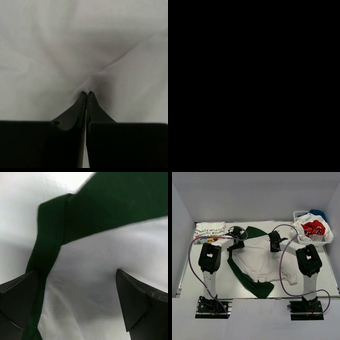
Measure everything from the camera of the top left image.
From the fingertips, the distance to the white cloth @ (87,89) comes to 0.3 in.
